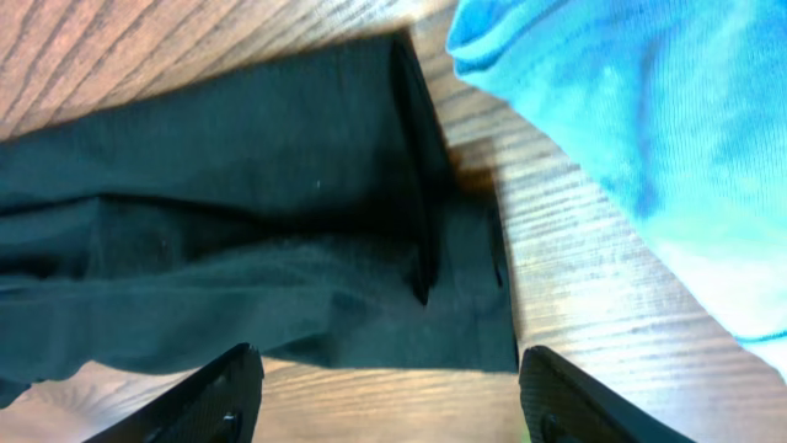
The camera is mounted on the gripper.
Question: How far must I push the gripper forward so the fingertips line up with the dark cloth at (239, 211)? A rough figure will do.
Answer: approximately 105mm

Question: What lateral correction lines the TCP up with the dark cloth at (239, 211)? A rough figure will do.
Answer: 74mm to the left

